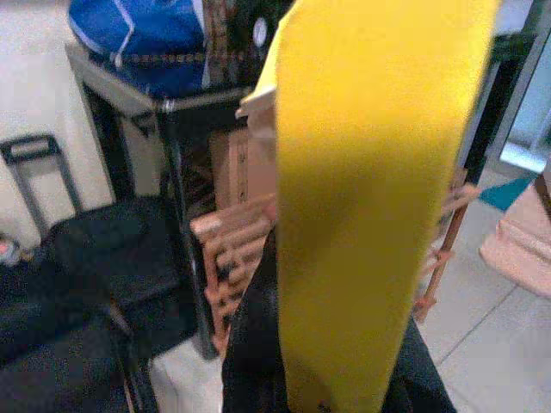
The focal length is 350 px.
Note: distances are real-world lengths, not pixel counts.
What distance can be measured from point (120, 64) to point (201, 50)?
21.7 centimetres

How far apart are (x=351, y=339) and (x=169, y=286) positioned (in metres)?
0.827

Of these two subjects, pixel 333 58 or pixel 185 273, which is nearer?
pixel 333 58

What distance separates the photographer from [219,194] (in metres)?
0.760

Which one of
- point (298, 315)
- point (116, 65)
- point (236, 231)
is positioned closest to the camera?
point (298, 315)

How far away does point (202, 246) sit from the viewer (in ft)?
2.190

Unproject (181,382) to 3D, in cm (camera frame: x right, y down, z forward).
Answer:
(-24.5, 44.7, 87.6)

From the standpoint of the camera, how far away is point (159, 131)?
573 millimetres

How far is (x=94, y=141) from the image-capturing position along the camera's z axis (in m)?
1.142

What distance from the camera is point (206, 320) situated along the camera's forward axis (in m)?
0.828

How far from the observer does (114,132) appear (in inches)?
40.61

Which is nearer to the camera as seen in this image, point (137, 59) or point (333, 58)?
point (333, 58)

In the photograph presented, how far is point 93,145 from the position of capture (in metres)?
1.146

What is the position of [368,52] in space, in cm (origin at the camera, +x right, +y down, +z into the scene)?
(1.0, -1.7, 3.8)

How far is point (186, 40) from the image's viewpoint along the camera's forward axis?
884mm

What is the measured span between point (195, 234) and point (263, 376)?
620mm

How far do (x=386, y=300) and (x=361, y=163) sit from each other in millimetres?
21

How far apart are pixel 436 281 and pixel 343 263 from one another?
98.2 centimetres

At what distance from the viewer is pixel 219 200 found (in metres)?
0.767

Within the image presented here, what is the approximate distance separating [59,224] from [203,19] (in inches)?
27.48

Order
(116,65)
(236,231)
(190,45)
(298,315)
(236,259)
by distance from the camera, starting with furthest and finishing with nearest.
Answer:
(190,45) > (116,65) > (236,231) > (236,259) > (298,315)

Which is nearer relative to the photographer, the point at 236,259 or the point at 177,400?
the point at 236,259

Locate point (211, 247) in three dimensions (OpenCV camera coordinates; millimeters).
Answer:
(-123, 76, 643)
